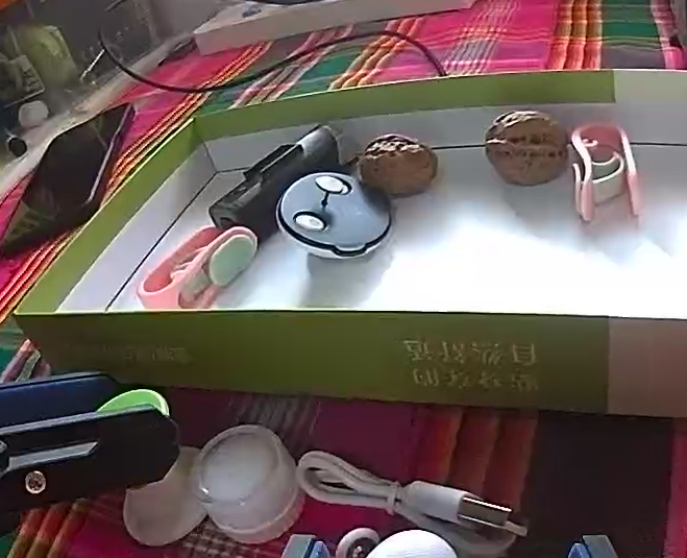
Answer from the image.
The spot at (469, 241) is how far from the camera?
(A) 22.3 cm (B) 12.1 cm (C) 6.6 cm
A

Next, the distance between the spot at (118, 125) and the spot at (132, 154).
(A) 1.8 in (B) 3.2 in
A

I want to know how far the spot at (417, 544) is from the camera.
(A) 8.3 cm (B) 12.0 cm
B

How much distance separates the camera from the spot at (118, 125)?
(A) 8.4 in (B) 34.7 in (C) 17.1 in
C

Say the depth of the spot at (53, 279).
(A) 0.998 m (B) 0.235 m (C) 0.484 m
B

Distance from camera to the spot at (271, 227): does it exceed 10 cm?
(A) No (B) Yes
B

